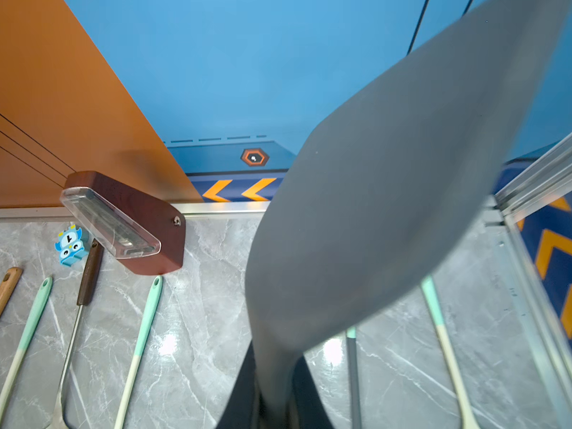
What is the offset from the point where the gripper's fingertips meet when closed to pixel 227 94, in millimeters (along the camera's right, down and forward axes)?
(-69, -188, 195)

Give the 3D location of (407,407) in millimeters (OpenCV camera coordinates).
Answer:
(159, 237, 331)

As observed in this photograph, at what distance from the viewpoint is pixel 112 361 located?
374 millimetres

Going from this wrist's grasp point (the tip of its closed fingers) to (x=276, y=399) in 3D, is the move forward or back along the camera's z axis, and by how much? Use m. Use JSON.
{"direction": "back", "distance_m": 0.025}

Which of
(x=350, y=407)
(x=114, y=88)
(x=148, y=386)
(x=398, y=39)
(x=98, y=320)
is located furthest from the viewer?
(x=98, y=320)

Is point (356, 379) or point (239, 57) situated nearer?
point (239, 57)

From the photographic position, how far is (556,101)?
0.306m

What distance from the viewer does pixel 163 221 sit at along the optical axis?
1.301ft

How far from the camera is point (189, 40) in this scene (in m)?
0.238

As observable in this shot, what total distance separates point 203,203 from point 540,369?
1.904 ft

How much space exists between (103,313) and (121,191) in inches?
9.02

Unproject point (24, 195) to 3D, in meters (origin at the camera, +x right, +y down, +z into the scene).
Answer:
(-0.569, -0.038, 0.493)

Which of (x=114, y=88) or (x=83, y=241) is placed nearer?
(x=114, y=88)

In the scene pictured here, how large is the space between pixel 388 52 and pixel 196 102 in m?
0.227

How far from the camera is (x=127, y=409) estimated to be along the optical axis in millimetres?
346

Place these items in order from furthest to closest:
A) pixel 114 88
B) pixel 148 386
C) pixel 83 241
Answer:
1. pixel 83 241
2. pixel 148 386
3. pixel 114 88

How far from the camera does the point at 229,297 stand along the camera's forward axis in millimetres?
404

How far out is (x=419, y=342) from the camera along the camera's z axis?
361 millimetres

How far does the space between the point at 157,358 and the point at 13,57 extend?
404 millimetres

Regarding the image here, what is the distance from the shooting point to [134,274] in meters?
0.430

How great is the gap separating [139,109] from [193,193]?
19.6 centimetres

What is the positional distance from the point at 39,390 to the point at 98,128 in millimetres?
393

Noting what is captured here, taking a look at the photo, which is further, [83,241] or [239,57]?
[83,241]

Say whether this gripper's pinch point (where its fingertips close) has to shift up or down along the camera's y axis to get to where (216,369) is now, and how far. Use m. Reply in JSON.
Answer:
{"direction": "down", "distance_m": 0.169}

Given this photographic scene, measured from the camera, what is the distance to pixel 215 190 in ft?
1.552

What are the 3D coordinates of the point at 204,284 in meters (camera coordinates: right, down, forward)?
(-0.144, 0.113, 0.416)

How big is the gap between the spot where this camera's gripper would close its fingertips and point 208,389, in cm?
33.6
